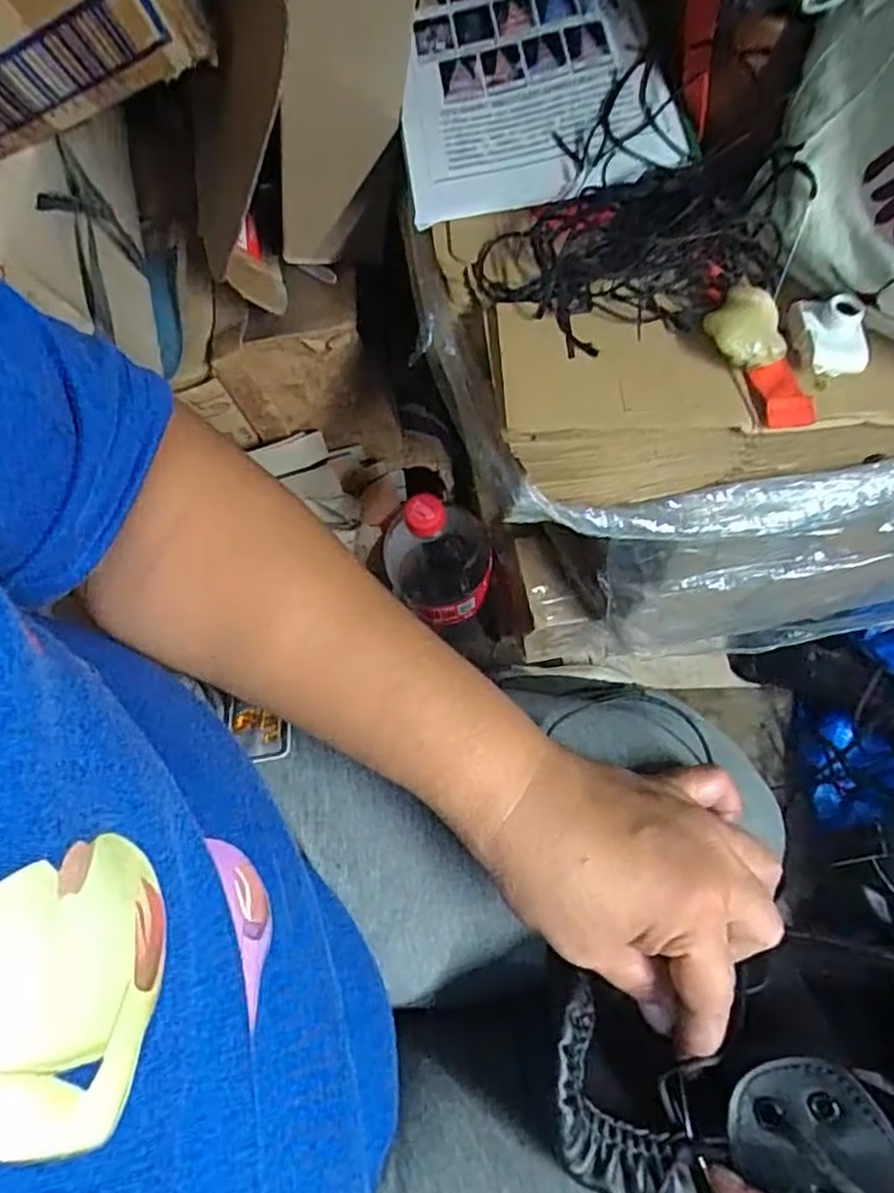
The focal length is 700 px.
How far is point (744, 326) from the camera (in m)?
0.344
